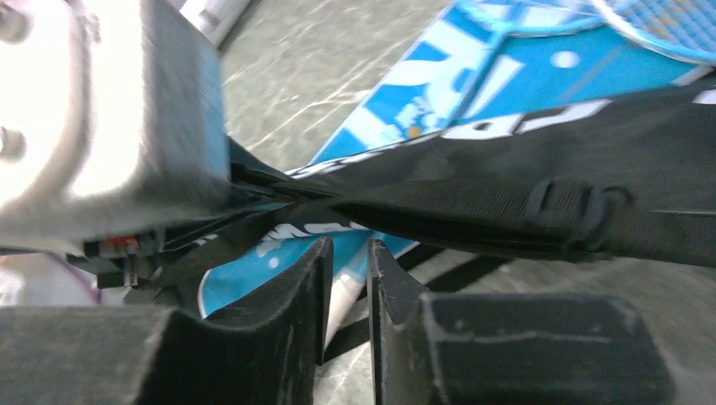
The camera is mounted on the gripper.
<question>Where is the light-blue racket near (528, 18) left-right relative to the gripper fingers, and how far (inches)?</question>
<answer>5.9 inches right</answer>
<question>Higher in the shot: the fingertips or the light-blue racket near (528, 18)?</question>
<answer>the light-blue racket near (528, 18)</answer>
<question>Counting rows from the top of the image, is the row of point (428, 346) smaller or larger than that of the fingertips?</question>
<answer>larger</answer>
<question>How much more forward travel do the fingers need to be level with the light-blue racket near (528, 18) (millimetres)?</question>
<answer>252 millimetres</answer>
